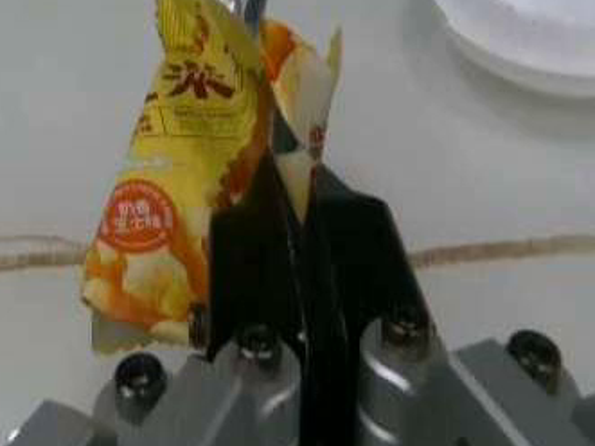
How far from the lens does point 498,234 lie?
165mm

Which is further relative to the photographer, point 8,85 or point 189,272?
point 8,85

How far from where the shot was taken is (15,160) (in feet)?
0.66

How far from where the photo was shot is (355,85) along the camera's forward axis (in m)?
0.21

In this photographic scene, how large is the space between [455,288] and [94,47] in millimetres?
166

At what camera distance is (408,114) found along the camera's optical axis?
195 millimetres

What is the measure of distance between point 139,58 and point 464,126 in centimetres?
12.7

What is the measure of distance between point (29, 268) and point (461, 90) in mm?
146

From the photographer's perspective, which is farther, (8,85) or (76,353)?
(8,85)

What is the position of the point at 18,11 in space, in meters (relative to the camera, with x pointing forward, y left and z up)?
(0.264, 0.135, 0.077)

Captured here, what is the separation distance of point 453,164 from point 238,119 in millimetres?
76

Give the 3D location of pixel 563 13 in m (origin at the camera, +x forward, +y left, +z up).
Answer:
(0.216, -0.094, 0.056)

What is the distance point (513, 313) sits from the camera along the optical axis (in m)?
0.15

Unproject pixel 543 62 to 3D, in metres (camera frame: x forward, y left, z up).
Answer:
(0.183, -0.073, 0.037)

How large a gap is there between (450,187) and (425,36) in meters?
0.06

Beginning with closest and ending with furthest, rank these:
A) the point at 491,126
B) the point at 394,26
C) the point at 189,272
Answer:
the point at 189,272
the point at 491,126
the point at 394,26

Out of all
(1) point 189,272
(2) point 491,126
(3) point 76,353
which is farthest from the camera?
(2) point 491,126

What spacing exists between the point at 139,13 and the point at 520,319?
0.18 meters

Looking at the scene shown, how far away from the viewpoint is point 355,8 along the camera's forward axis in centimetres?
23.3

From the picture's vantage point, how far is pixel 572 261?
0.519 feet

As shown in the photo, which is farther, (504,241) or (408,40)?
(408,40)

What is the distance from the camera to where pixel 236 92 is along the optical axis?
135 mm

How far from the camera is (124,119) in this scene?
0.21 metres
